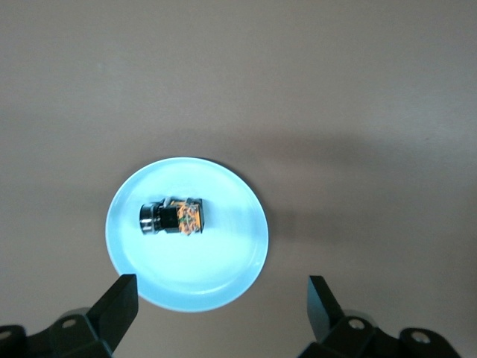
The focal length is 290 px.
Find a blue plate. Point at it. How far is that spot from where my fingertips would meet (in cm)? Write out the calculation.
Where the fingertips would meet: pixel (222, 291), depth ~ 16.4 cm
Blue plate: pixel (196, 272), depth ~ 35.4 cm
Forward = object depth - fingertip depth = 35.4 - 16.4 = 19.0 cm
Right of the fingertips ~ -4.4 cm
Down from the fingertips ~ 4.9 cm
Straight-line distance = sqrt(forward**2 + right**2 + down**2) = sqrt(19.0**2 + (-4.4)**2 + 4.9**2) = 20.1 cm
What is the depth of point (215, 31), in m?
0.30
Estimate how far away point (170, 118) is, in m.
0.32
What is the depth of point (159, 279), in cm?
35.6
